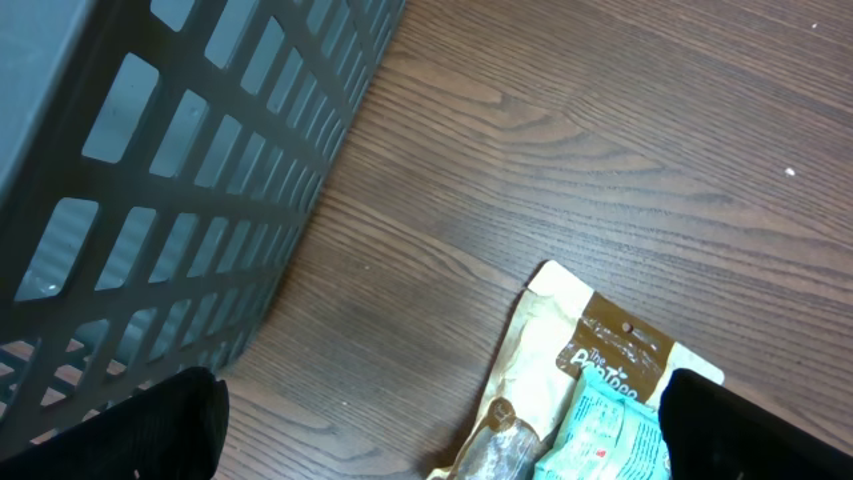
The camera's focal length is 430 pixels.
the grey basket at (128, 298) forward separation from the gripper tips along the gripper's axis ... 2.1 in
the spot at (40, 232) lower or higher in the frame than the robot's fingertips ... higher
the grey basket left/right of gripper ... left
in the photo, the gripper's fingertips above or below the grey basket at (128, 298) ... below
